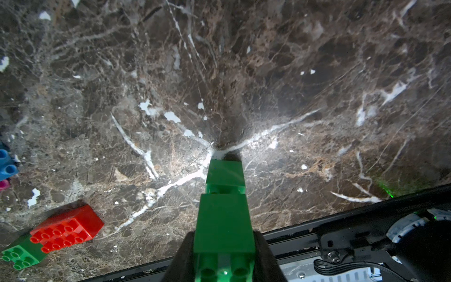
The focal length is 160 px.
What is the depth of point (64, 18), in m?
0.117
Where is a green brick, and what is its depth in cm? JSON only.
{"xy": [224, 244], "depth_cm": 7.7}
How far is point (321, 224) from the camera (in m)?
0.183
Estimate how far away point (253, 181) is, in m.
0.166
